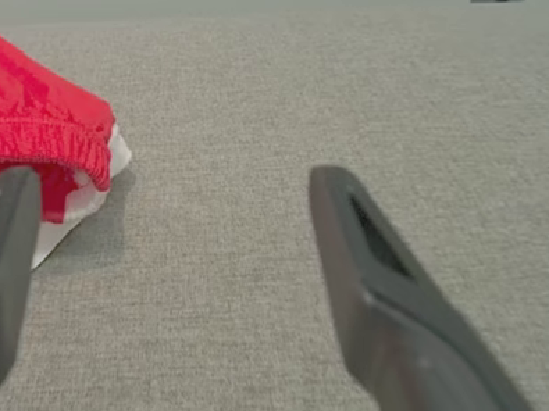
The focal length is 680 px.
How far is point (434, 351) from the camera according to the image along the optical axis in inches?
2.95

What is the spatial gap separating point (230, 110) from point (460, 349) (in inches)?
10.36

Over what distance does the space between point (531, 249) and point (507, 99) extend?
103 millimetres

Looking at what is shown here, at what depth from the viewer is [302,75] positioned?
35.8 cm

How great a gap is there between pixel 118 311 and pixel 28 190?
0.139 metres

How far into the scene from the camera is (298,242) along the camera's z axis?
258 millimetres

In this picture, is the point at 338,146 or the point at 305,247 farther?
the point at 338,146

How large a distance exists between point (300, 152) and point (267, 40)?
122mm

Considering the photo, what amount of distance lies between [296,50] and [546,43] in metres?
0.136

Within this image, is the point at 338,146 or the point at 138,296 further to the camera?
the point at 338,146

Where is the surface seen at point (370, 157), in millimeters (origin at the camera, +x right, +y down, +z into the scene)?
(40, -20, 298)

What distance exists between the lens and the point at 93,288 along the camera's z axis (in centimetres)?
23.8

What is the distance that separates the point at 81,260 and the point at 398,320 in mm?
189

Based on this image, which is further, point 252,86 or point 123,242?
point 252,86

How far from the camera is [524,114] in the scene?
0.325 metres

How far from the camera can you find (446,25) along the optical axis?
413 mm

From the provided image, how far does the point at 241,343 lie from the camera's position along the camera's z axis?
0.225m

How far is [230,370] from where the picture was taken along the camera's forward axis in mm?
217

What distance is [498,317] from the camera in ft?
0.770

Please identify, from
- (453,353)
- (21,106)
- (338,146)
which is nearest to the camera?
(453,353)

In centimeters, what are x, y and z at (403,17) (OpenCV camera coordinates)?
(8.1, -11.7, 42.8)

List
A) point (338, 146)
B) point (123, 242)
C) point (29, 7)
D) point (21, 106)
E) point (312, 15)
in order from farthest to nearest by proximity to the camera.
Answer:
1. point (29, 7)
2. point (312, 15)
3. point (338, 146)
4. point (123, 242)
5. point (21, 106)

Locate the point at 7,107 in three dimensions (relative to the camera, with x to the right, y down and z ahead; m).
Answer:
(-0.086, -0.031, 0.213)
